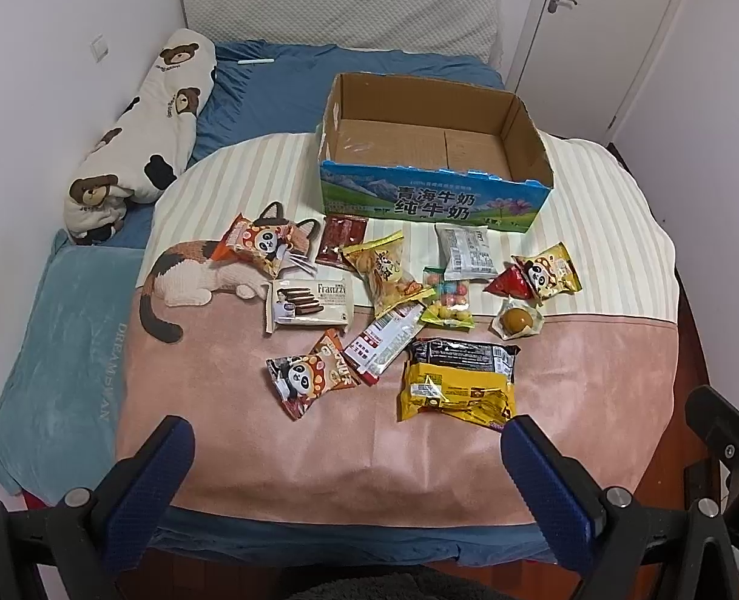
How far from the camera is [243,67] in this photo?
4.493ft

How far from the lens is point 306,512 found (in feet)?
1.397

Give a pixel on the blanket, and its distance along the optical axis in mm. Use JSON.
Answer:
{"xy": [247, 443], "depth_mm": 421}

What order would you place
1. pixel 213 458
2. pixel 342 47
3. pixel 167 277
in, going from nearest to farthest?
pixel 213 458 < pixel 167 277 < pixel 342 47

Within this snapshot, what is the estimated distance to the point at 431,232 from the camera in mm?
563

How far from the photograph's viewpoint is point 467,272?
20.41 inches

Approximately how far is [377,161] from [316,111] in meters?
0.805

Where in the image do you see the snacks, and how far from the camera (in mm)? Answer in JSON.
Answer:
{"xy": [393, 291], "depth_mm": 493}

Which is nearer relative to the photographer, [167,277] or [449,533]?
[167,277]

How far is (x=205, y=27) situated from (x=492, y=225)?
1.777 m

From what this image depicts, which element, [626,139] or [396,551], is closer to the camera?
[396,551]

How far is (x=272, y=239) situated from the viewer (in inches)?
19.46

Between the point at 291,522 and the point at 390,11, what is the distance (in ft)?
6.298

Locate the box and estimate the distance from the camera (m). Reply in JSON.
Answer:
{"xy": [432, 145], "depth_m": 0.645}

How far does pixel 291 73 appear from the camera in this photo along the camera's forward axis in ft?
4.484

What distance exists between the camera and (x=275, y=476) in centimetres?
41.6

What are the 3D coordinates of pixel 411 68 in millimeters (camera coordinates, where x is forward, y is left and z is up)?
(1432, -201, 1029)

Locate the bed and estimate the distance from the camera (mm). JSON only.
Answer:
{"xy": [284, 79], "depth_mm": 1344}

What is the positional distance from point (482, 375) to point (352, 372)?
0.166 metres

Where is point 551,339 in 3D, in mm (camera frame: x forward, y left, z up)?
(493, -264, -56)

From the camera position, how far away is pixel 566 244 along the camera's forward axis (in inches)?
21.36
